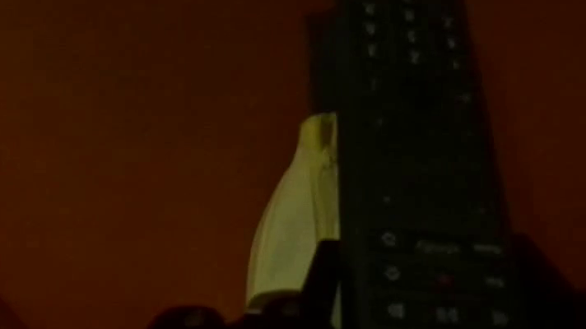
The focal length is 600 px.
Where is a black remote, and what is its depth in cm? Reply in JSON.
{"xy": [431, 296], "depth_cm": 13.8}
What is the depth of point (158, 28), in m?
0.287
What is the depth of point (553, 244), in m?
0.287
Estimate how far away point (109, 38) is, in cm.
29.2
